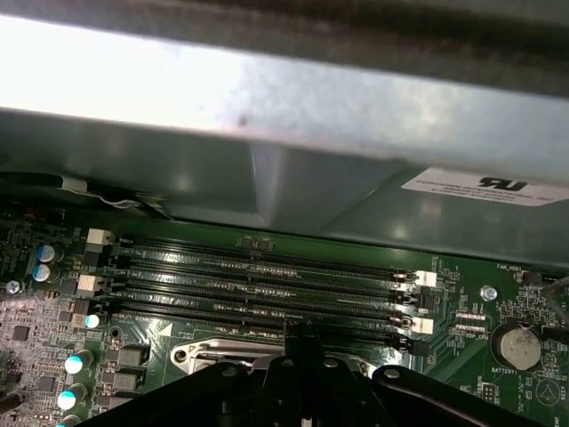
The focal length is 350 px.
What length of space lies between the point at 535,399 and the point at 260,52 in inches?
8.56

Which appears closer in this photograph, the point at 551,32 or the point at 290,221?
the point at 551,32

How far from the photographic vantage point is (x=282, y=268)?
0.173m

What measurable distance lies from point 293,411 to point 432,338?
0.116 metres

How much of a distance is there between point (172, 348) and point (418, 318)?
0.377ft

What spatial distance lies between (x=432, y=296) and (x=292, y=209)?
0.292 ft

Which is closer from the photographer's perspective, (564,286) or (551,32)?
(551,32)

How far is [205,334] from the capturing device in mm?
168

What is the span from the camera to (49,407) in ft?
0.528

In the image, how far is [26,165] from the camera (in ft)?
0.382

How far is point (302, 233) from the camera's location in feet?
0.552

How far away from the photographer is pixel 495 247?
0.482 feet

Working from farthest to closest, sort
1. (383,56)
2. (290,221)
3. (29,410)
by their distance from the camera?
(29,410), (290,221), (383,56)

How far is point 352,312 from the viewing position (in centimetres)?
17.1

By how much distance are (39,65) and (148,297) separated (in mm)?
158

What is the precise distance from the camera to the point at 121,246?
16.6 cm

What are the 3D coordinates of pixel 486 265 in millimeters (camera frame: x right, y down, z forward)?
(105, 23, 180)

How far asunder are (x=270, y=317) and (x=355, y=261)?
49 millimetres

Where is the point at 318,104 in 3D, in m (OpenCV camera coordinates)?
(0.003, -0.009, 0.026)

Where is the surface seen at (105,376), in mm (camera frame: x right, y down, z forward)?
(-83, 73, 163)

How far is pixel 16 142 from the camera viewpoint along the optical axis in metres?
0.095

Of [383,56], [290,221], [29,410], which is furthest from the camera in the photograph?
[29,410]

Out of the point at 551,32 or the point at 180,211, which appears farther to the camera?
the point at 180,211
